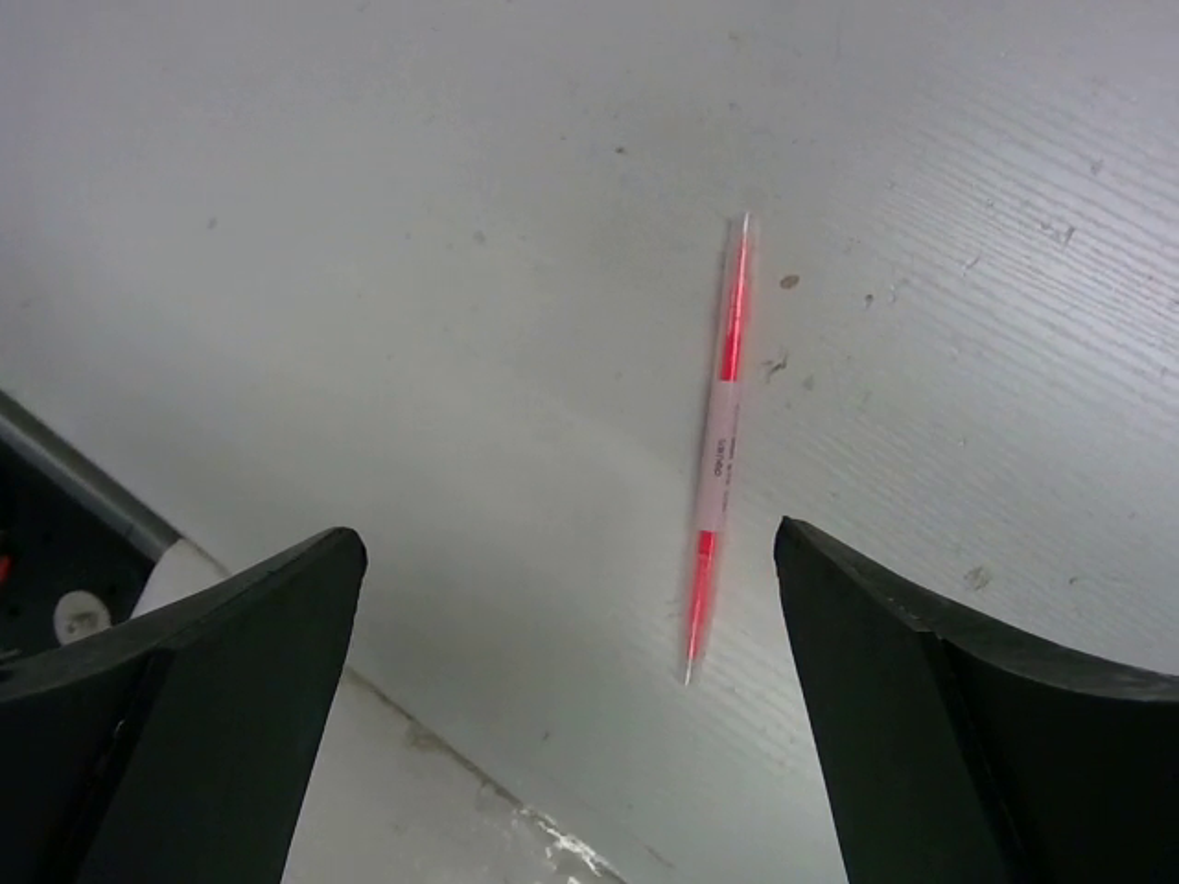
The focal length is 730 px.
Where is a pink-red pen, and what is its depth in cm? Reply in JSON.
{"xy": [739, 266], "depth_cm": 23.2}
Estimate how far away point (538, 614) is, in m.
0.258
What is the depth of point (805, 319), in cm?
22.8
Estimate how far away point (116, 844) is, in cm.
7.3
